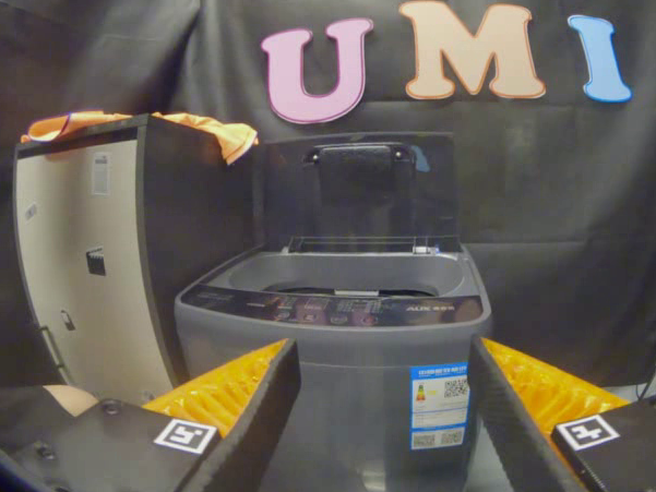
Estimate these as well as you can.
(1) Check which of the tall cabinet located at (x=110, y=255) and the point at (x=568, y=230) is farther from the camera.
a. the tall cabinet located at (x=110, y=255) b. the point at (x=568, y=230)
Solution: b
